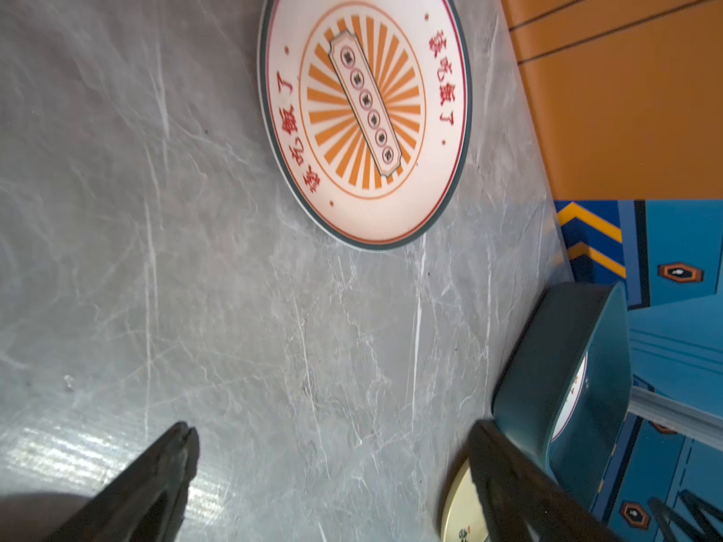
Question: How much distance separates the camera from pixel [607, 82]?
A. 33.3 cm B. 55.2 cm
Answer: A

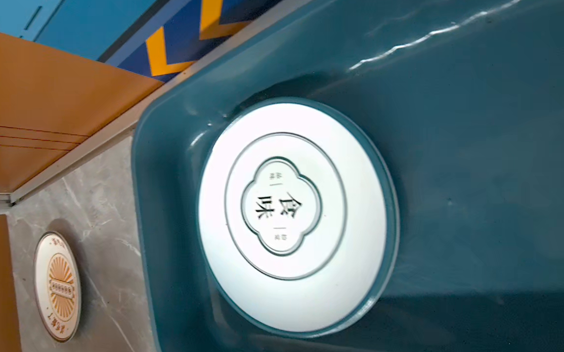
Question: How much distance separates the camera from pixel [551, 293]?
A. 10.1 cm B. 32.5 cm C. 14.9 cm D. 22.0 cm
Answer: D

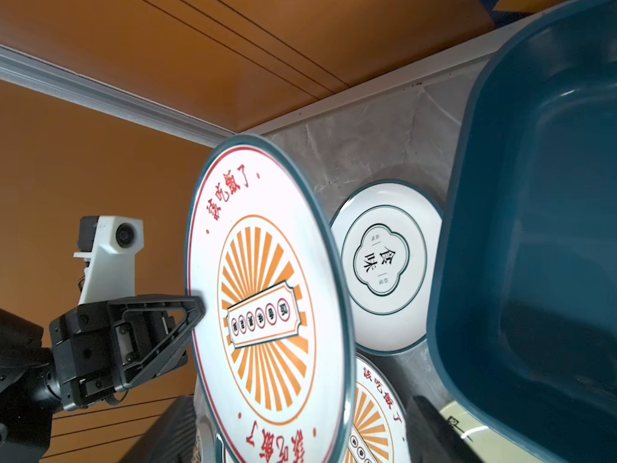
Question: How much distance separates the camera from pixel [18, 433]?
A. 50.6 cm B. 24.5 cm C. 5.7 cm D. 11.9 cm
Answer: B

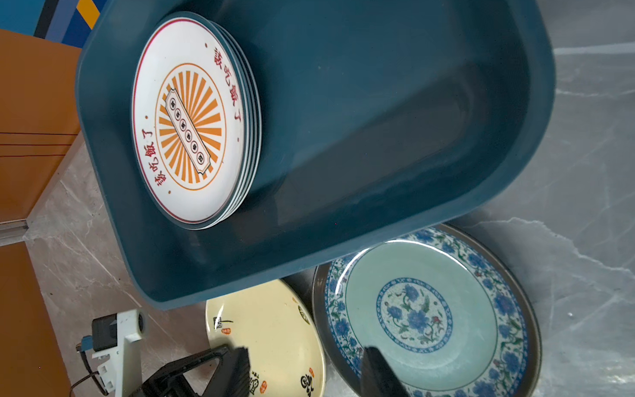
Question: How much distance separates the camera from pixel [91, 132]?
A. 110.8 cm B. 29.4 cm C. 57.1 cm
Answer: B

